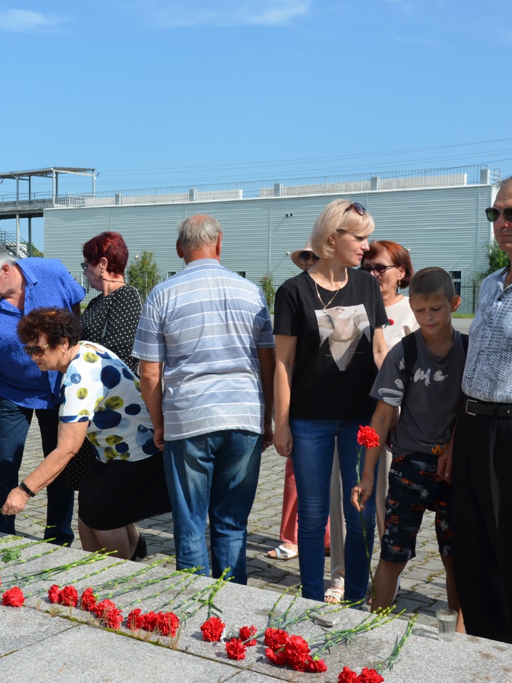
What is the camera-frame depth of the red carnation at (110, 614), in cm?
302.3
